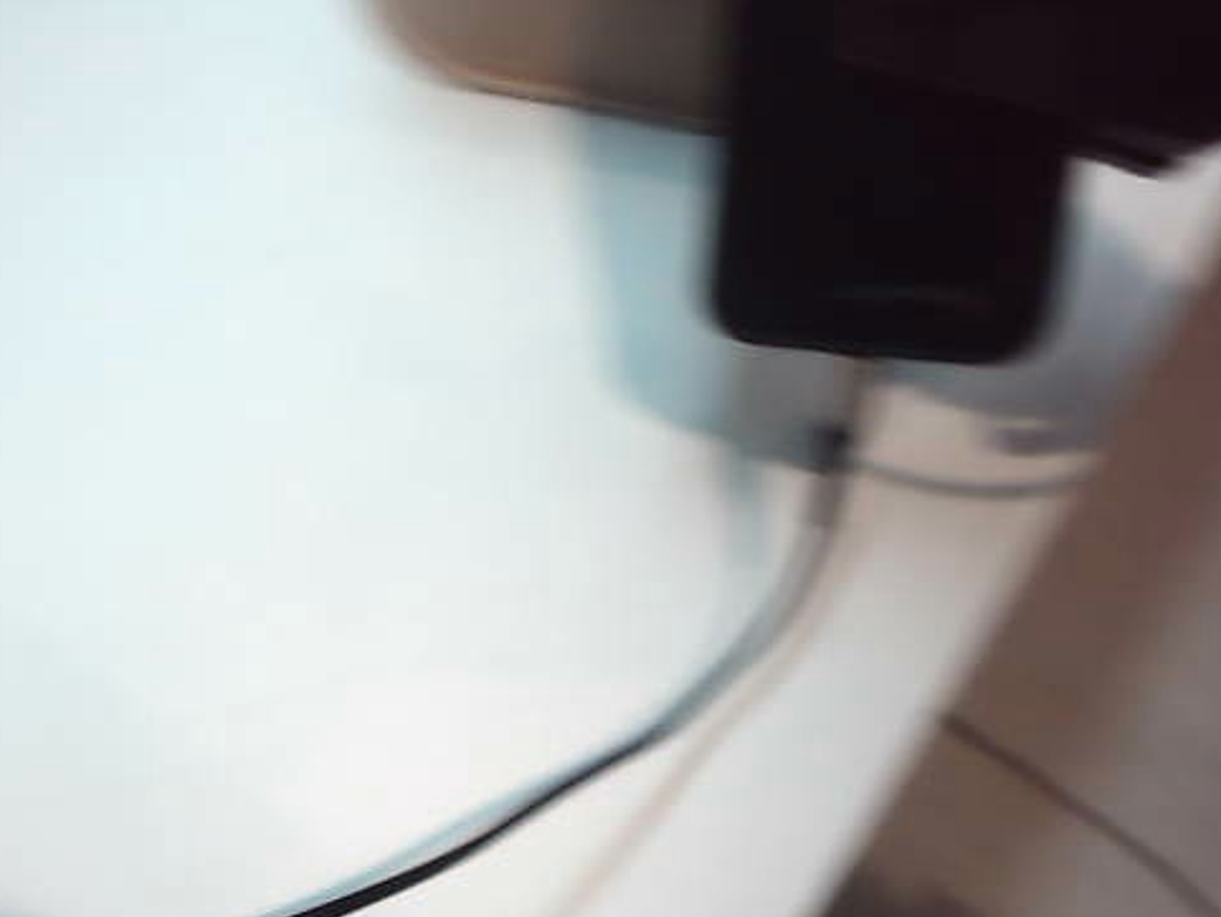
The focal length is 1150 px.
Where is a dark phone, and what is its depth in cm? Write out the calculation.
Pixel: (887, 203)
Edge pixels: (728, 155), (1061, 183)
Apparent span = √((1061 - 728)² + (183 - 155)²) = 334 px
Real span ≈ 7.4 cm
Distance = focal length × real span / apparent span = 1150 × 7.4 / 334 = 25.5 cm
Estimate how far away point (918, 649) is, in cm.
33.2
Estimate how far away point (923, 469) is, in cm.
35.0
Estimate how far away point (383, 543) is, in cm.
31.2
